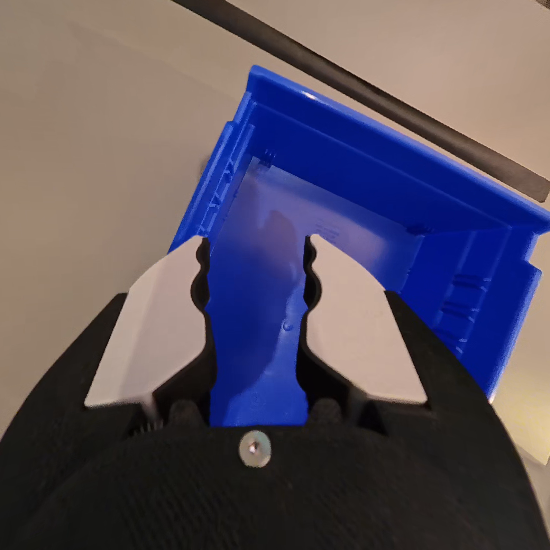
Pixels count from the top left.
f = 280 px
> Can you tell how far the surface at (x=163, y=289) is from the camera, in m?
0.093 metres.
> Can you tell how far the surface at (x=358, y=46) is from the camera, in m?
0.253 metres.
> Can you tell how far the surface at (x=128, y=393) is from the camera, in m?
0.064 metres.
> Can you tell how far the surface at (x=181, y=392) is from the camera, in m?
0.069 metres.
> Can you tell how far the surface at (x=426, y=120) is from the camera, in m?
0.272 metres.
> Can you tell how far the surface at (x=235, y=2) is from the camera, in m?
0.231 metres.
